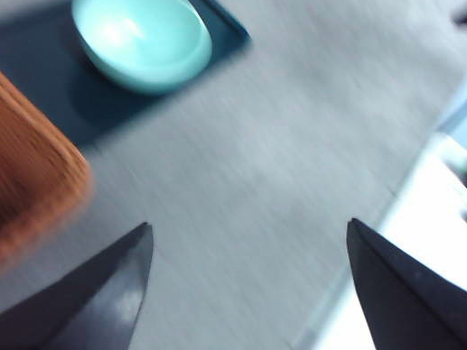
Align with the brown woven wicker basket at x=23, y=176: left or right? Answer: left
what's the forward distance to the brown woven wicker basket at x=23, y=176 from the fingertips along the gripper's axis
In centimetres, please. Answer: 18.4
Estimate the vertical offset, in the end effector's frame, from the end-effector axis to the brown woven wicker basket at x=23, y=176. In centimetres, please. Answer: 7.2 down
